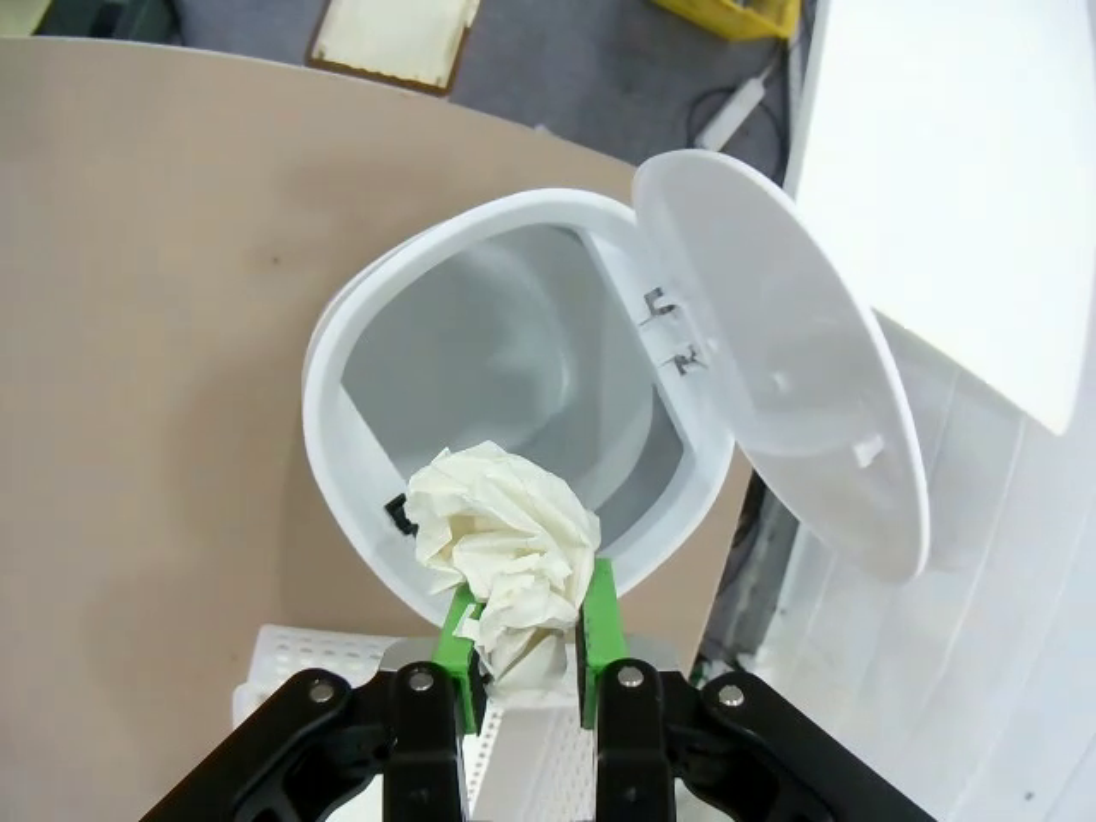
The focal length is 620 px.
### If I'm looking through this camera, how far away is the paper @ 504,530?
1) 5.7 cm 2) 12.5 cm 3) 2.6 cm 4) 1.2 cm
2

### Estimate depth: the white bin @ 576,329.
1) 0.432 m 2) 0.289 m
2

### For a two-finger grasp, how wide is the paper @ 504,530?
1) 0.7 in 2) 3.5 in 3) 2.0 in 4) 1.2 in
4

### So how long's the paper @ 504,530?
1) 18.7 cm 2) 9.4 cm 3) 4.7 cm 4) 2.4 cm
3

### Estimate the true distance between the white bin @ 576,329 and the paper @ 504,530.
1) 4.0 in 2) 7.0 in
2

